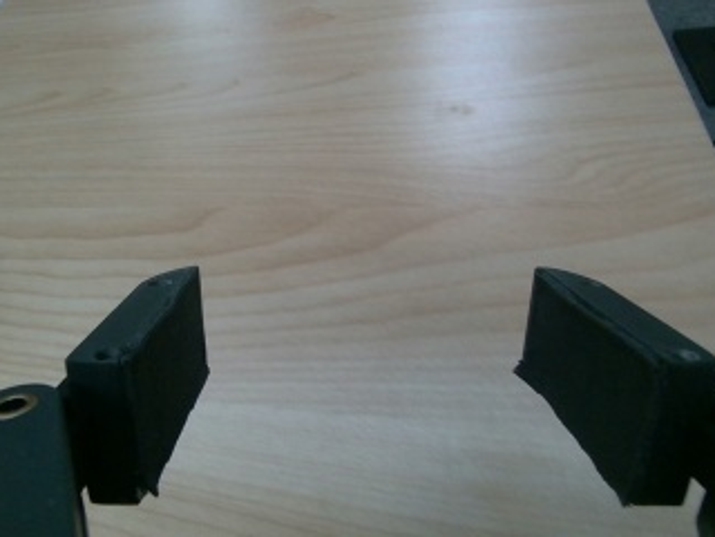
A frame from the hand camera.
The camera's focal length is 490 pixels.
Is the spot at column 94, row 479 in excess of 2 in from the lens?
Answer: yes
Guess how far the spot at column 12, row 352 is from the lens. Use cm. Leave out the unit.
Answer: 17.8
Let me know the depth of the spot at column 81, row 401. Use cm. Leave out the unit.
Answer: 6.5
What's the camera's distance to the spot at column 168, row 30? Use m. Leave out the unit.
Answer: 0.313
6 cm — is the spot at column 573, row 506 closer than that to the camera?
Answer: no
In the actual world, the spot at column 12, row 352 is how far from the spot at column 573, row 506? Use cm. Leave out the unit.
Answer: 19.8
